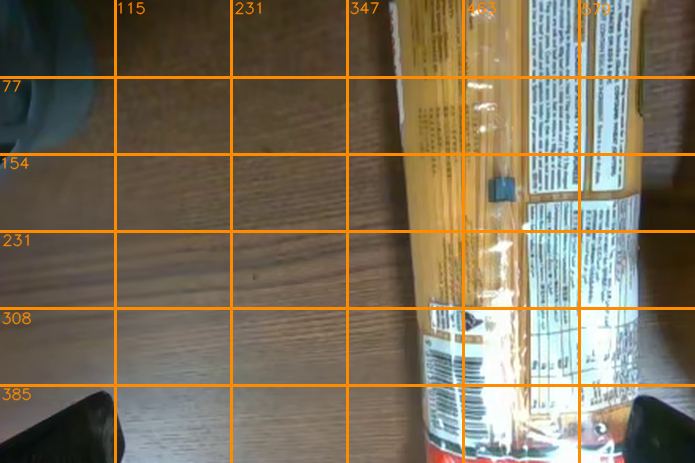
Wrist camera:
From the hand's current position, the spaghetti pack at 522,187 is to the right.
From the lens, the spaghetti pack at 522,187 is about 17.5cm away.
